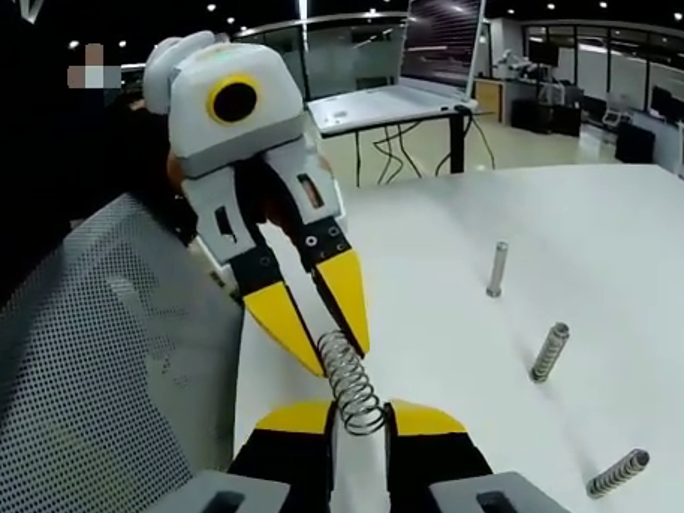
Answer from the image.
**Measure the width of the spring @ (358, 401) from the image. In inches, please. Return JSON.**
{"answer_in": 0.6}

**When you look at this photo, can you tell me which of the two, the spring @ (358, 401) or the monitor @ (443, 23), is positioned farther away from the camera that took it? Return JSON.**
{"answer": "monitor"}

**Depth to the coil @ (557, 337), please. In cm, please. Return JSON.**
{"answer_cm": 18.6}

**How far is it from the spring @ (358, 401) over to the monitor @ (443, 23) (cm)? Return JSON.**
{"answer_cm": 63.2}

